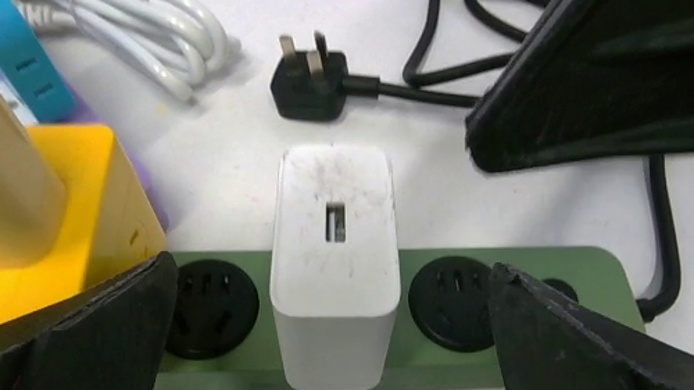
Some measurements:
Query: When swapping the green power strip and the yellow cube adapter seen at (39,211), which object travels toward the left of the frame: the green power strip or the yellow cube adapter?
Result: the green power strip
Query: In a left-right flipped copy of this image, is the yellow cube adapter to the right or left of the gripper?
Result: right
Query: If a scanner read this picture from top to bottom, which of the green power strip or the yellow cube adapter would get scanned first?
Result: the yellow cube adapter
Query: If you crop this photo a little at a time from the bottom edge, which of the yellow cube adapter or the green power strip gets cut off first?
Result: the green power strip
